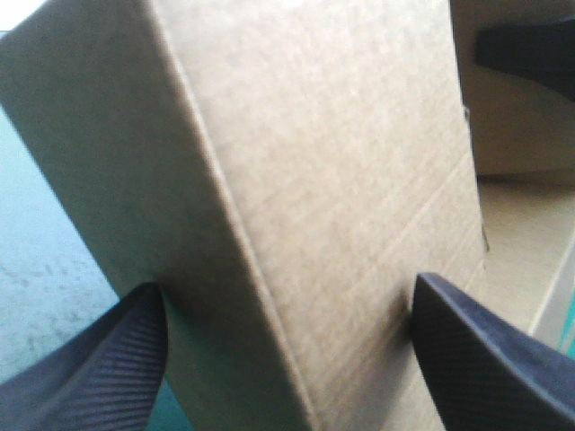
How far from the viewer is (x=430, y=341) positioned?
4.19 inches

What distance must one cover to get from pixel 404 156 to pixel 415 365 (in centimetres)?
6.1

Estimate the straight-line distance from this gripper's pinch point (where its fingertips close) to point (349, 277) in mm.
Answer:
24

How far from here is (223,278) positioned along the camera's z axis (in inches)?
3.60

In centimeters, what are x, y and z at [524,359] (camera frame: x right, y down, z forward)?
(4.1, 2.8, 7.6)

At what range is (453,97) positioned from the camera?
151mm

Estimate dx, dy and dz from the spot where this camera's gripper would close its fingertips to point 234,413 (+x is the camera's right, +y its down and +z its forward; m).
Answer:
(-0.016, 0.032, 0.009)

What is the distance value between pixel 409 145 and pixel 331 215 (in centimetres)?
4.2

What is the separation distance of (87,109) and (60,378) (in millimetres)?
53

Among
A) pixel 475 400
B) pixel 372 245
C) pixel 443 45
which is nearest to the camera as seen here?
pixel 475 400

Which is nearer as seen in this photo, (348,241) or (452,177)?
(348,241)

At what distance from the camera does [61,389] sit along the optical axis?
71 mm

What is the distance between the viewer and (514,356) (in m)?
0.077

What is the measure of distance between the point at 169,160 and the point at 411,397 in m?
0.099

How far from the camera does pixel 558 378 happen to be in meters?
0.070

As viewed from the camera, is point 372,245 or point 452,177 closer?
point 372,245

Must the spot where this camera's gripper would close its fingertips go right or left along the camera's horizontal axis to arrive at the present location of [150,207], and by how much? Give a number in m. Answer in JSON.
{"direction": "left", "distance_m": 0.031}

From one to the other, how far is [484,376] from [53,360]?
0.078 m

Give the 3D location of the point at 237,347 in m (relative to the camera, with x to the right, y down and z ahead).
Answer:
(-0.011, 0.036, 0.103)

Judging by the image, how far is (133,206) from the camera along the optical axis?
0.342 ft

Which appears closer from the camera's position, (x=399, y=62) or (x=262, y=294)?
(x=262, y=294)

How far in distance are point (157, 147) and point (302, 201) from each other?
0.031m

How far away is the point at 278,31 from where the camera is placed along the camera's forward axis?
88 mm

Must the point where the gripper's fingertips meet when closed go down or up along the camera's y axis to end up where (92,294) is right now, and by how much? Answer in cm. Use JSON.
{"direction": "down", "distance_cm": 5.1}

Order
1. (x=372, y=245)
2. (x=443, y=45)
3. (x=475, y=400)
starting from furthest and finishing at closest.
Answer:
1. (x=443, y=45)
2. (x=372, y=245)
3. (x=475, y=400)

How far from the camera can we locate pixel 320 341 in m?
0.097

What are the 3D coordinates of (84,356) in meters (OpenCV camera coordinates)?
(-0.036, 0.030, 0.081)
